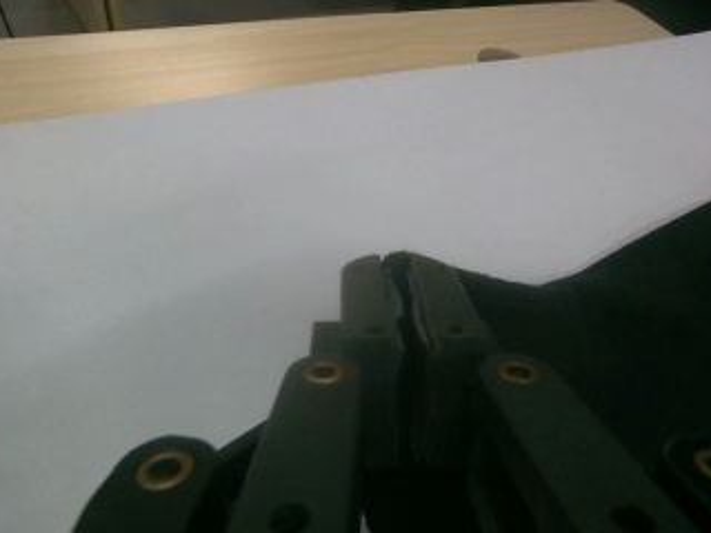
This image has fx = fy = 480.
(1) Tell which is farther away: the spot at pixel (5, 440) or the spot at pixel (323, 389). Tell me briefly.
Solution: Probably the spot at pixel (5, 440).
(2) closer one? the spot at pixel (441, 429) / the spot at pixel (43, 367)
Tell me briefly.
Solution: The spot at pixel (441, 429) is nearer the lens.
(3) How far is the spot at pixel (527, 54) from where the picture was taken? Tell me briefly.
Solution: Roughly 39.3 centimetres from the viewpoint.
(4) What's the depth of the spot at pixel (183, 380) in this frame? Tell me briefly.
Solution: It's about 15.4 centimetres away.
